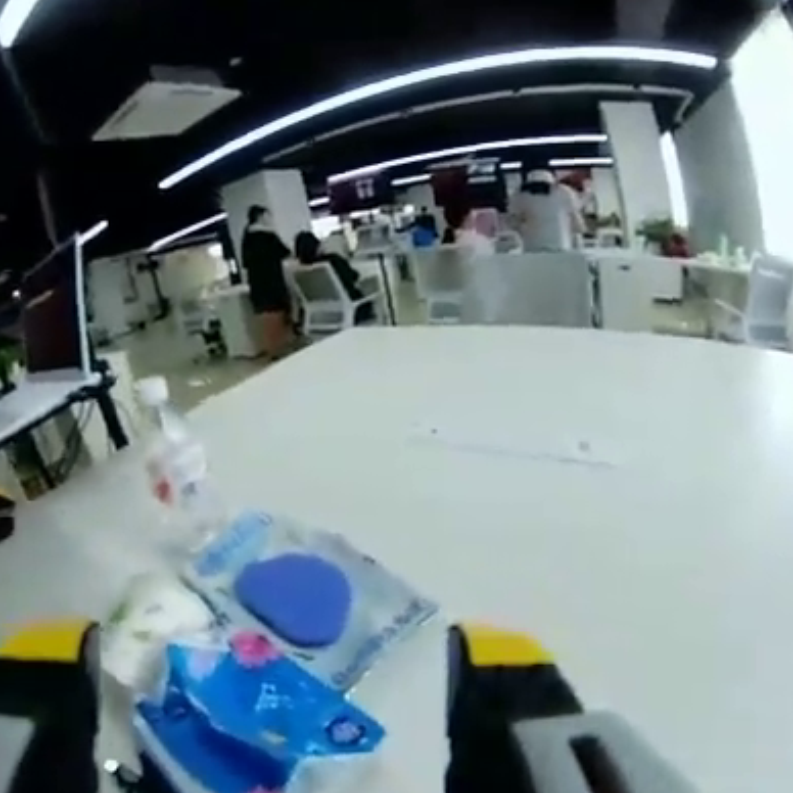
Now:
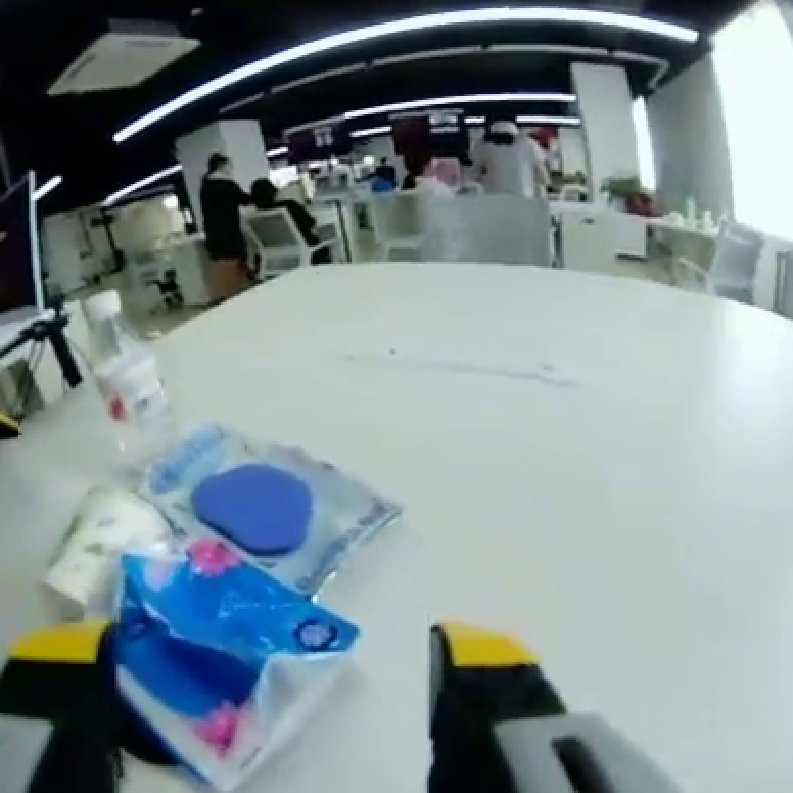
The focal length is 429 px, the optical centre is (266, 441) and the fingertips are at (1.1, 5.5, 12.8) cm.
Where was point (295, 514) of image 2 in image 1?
[334, 606]
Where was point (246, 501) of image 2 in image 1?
[287, 590]
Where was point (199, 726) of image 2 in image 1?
out of view
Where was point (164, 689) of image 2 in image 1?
[201, 770]
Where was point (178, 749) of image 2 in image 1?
out of view
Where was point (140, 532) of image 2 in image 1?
[185, 622]
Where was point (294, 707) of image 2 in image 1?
out of view
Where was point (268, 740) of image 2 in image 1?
out of view
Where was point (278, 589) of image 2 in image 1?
[314, 684]
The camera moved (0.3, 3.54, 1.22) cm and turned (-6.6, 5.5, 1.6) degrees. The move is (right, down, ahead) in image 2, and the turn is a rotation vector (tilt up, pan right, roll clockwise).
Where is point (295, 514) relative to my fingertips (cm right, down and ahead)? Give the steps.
Match in image 1: (334, 606)
Lens distortion: too large to triangulate
Estimated depth ≈ 30.2 cm
Right of the camera = (x - centre x) × depth / focal length = (295 - 266) × 30.2 / 429 = 2.0 cm
Down from the camera = (y - centre y) × depth / focal length = (514 - 441) × 30.2 / 429 = 5.1 cm
From the fingertips = (right, down, depth) - fingertips = (2.0, 5.1, 30.2) - (1.1, 5.5, 12.8) = (0.9, -0.4, 17.4) cm
Between the fingers? no
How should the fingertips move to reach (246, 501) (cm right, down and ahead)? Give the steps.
Match in image 1: (287, 590)
Lens distortion: too large to triangulate
Estimated depth ≈ 32.6 cm
Right of the camera = (x - centre x) × depth / focal length = (246 - 266) × 32.6 / 429 = -1.5 cm
Down from the camera = (y - centre y) × depth / focal length = (501 - 441) × 32.6 / 429 = 4.6 cm
From the fingertips = (right, down, depth) - fingertips = (-1.5, 4.6, 32.6) - (1.1, 5.5, 12.8) = (-2.6, -0.9, 19.8) cm
Between the fingers? no
